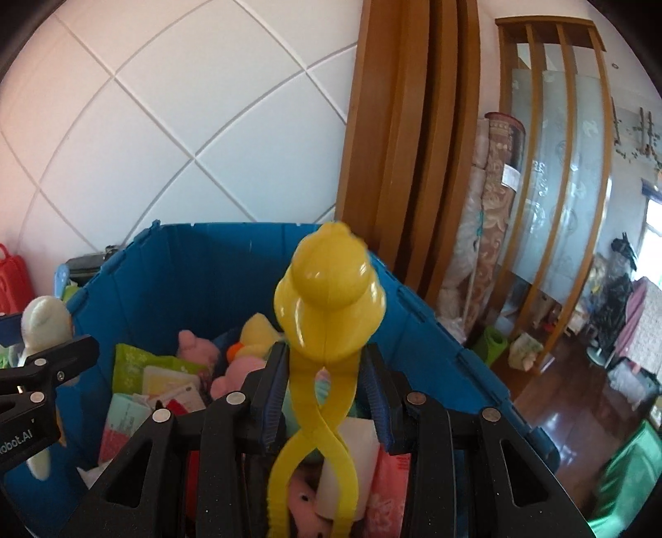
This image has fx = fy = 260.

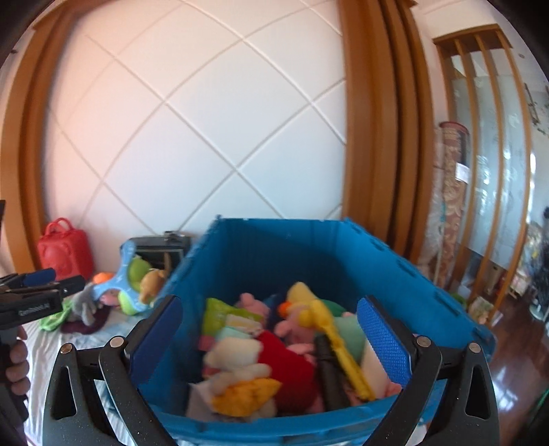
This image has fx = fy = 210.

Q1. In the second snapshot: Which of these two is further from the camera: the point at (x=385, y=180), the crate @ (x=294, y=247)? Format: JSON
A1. {"value": "point at (x=385, y=180)"}

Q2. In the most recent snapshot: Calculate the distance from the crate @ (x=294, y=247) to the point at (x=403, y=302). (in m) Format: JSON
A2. {"value_m": 0.372}

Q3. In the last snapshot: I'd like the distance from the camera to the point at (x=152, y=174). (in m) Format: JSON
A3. {"value_m": 0.705}

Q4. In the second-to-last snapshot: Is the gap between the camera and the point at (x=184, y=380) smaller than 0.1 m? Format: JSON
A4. {"value": false}

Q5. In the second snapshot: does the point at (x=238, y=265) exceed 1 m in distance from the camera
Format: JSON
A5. {"value": false}

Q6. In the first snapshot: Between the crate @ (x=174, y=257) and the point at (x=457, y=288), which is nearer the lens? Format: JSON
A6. {"value": "crate @ (x=174, y=257)"}

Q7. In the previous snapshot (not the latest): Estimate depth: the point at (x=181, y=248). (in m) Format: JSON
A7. {"value_m": 0.472}

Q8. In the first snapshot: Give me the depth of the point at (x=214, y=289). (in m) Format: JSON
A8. {"value_m": 0.522}

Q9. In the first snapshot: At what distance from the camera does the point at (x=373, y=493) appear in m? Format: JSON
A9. {"value_m": 0.153}

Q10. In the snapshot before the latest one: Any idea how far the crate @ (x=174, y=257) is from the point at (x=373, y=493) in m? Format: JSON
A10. {"value_m": 0.533}

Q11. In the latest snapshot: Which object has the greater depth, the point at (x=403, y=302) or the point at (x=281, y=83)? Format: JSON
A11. {"value": "point at (x=281, y=83)"}

